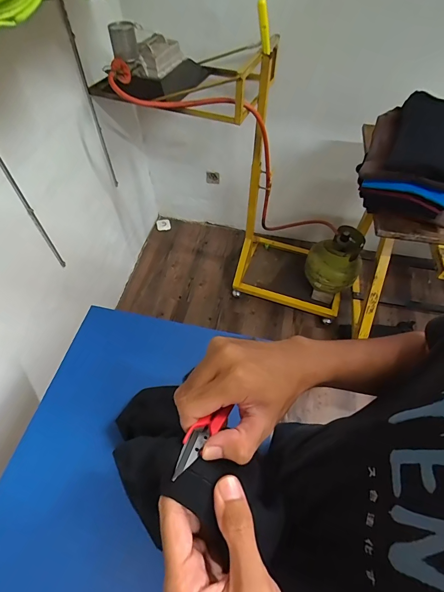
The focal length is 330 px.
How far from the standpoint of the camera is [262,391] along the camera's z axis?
0.814 ft

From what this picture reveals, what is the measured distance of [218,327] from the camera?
5.645 feet

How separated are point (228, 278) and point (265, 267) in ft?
0.928

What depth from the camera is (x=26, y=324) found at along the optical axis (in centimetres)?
108.9

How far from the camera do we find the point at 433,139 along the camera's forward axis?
0.979 meters

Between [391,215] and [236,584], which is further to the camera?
[391,215]

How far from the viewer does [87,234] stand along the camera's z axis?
4.557 ft

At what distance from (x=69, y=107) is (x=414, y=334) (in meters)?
1.298

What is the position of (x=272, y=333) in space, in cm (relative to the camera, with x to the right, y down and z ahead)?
(26.5, 19.6, 171.6)

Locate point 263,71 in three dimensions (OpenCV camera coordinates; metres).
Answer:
(0.143, -0.773, 1.131)

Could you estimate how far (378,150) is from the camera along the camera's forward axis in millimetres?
930

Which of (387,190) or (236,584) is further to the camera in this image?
(387,190)

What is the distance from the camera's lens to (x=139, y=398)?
0.681 meters

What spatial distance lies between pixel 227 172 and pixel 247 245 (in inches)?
16.68

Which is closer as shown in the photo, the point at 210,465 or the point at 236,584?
the point at 236,584

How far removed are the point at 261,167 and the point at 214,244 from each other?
72.5 centimetres

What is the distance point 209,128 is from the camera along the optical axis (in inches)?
61.87

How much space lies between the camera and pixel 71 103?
116.0cm

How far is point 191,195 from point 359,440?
187.7 centimetres

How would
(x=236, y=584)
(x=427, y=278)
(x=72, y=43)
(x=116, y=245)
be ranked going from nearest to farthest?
(x=236, y=584)
(x=72, y=43)
(x=116, y=245)
(x=427, y=278)

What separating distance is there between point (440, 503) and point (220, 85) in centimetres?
116.7

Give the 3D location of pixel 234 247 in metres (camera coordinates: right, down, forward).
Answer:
(0.074, -0.296, 2.004)

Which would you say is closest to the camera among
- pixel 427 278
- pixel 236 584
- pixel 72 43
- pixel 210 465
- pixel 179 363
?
pixel 236 584
